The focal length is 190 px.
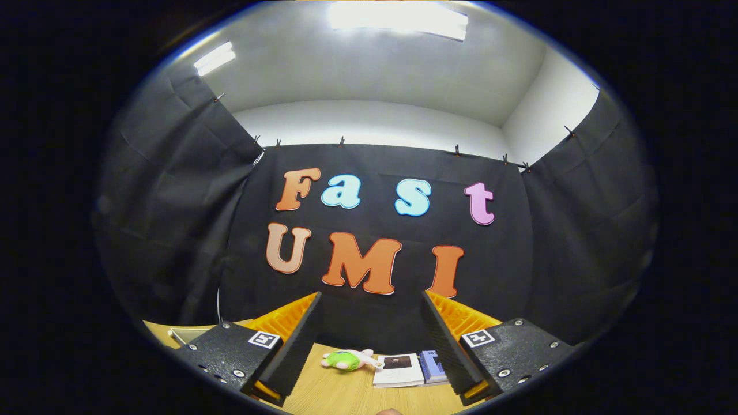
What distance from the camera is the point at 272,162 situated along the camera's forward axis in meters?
1.229

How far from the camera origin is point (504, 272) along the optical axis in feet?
2.373

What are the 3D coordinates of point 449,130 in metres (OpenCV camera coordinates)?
(0.952, -1.233, 2.041)

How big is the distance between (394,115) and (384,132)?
436mm

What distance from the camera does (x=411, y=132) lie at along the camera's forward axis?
6.473ft

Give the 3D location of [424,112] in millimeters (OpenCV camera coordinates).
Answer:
(685, -1605, 2158)

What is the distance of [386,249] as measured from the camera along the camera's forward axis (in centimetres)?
83.6

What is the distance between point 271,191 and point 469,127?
2.555m

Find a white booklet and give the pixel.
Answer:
(398, 370)

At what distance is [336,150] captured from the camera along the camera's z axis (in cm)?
114.8

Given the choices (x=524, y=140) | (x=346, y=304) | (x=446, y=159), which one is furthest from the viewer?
(x=524, y=140)

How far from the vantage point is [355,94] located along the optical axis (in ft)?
6.878

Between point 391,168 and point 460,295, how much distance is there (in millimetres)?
828

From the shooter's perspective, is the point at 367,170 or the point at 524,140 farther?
the point at 524,140

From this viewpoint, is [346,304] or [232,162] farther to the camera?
[232,162]

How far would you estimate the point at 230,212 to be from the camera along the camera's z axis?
3.266ft

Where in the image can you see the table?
(340,395)

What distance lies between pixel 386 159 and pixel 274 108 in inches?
97.52

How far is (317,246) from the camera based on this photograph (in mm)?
882

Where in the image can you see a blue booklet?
[432,366]
